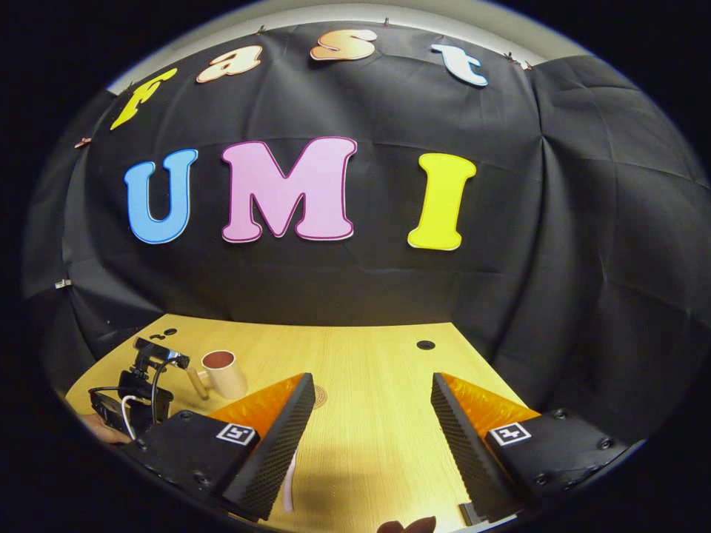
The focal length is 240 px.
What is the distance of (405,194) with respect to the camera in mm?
599

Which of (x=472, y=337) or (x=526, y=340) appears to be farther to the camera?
(x=472, y=337)

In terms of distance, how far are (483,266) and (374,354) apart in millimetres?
455

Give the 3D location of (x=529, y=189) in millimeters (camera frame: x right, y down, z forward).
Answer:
(590, -307, 611)

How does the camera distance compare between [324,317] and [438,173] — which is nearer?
[438,173]

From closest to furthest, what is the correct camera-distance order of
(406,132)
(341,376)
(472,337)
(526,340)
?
(341,376) → (406,132) → (526,340) → (472,337)

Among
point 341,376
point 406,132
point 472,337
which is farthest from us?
point 472,337

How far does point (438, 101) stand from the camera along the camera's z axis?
517 mm

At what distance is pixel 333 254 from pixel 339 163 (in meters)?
0.27

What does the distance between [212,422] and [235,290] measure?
66.5 centimetres

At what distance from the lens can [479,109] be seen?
52.7 centimetres

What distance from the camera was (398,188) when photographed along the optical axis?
59.4cm

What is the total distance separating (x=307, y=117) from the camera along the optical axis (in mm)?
512

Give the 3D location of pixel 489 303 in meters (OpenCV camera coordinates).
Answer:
(0.463, 0.143, 0.725)

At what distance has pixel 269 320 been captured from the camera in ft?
2.30

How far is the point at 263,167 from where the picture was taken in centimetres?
54.0

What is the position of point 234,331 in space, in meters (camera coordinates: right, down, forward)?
(-0.387, 0.230, 0.662)

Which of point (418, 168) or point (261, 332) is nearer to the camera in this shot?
point (418, 168)

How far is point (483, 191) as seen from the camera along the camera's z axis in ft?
1.99

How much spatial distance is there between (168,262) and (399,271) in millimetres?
732

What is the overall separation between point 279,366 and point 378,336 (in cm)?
29.4

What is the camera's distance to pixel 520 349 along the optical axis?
65.7 cm

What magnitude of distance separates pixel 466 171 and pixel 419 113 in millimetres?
237
